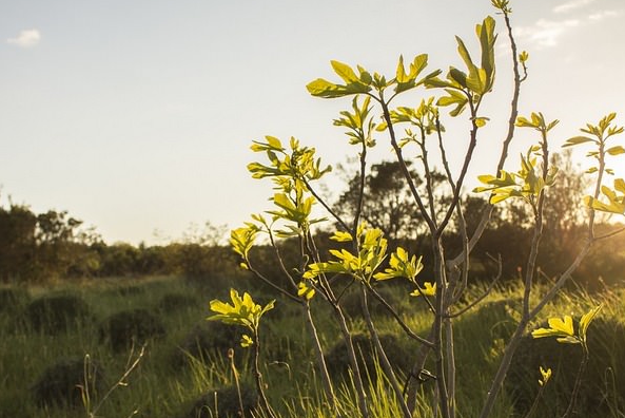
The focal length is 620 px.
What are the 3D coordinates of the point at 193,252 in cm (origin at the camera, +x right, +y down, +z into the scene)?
(-279, 102, 1450)

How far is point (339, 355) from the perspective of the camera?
4.92 meters

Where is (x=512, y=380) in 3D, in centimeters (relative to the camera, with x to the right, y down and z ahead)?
(126, 108, 393)

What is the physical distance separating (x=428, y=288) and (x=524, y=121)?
0.56m

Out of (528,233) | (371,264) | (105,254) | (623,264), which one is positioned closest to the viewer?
(371,264)

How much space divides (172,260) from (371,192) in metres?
5.23

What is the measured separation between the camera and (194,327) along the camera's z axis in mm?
6342

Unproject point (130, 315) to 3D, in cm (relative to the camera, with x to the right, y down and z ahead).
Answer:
(-216, 126, 732)

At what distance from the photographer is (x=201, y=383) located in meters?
5.10

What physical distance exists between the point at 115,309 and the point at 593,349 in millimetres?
6854

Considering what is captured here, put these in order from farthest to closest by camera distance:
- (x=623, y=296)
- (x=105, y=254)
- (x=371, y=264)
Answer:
(x=105, y=254) → (x=623, y=296) → (x=371, y=264)

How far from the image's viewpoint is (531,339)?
3.96 metres

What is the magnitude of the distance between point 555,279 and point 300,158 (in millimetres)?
8372

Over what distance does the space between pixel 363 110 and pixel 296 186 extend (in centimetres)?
26

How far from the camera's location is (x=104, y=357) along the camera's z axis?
6562 millimetres

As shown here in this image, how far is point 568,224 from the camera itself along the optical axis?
1302 cm

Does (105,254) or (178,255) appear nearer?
(178,255)

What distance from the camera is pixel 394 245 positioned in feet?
42.1

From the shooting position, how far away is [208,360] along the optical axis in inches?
235

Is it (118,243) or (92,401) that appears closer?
(92,401)

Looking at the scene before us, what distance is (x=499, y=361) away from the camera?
14.5 feet

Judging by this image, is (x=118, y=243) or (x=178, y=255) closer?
(x=178, y=255)

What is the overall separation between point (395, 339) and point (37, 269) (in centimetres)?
1279
